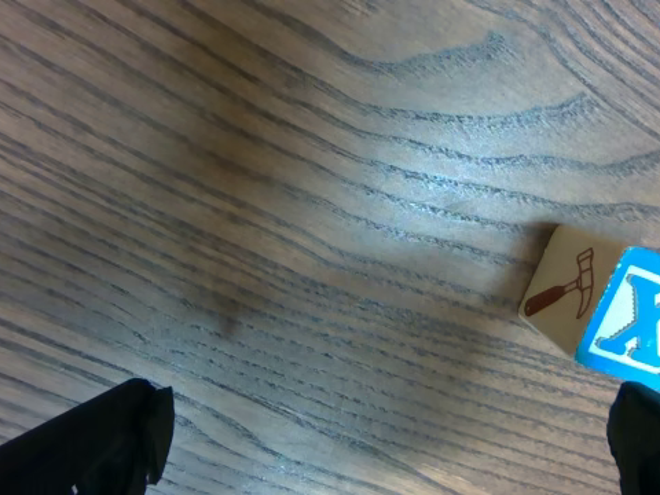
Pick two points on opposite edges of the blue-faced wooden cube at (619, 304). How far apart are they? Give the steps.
Actual span ≈ 3.1 cm
Opposite edges: (594, 367), (642, 247)
Span in the image = √((642 - 594)² + (367 - 247)²) = 129 px
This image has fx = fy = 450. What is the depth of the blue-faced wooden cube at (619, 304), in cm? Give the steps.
Distance from the camera = focal length × actual span / span in the image = 450 × 3.1 / 129 = 10.8 cm
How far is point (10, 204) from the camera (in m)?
0.111
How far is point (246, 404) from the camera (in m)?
0.130
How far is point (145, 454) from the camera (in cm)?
9.4
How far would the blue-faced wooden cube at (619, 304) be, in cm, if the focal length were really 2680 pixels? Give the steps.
Distance from the camera = focal length × actual span / span in the image = 2680 × 3.1 / 129 = 64.4 cm
